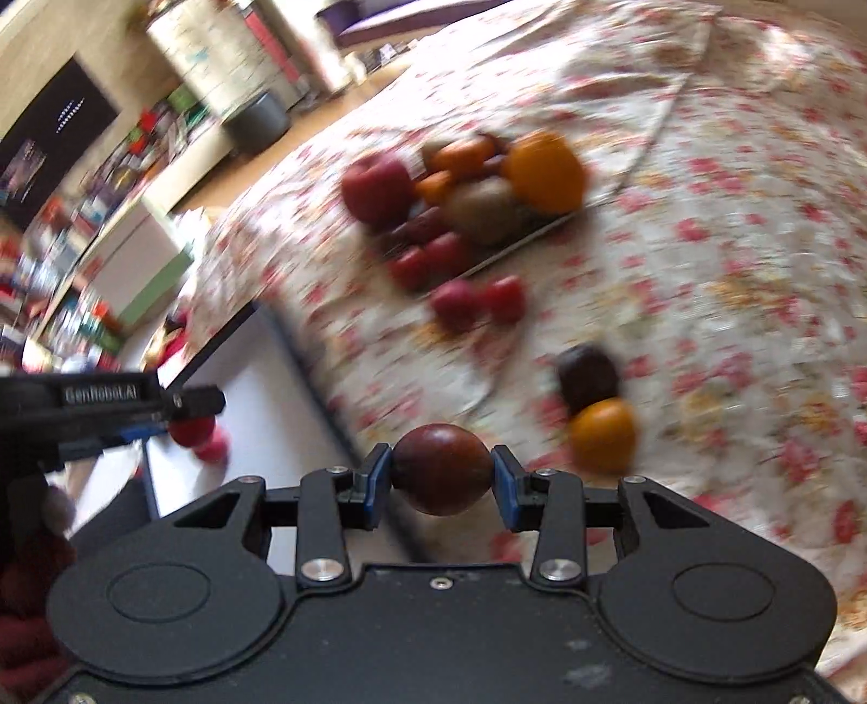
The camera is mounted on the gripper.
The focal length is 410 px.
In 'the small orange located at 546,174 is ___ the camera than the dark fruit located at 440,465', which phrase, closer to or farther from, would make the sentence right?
Farther from
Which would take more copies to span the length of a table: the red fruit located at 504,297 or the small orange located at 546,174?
The red fruit
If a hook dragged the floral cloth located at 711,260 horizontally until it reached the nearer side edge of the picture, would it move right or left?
Right
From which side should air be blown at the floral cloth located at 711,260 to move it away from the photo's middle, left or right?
Left
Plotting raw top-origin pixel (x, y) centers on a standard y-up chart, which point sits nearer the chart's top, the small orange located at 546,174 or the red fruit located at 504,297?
The red fruit
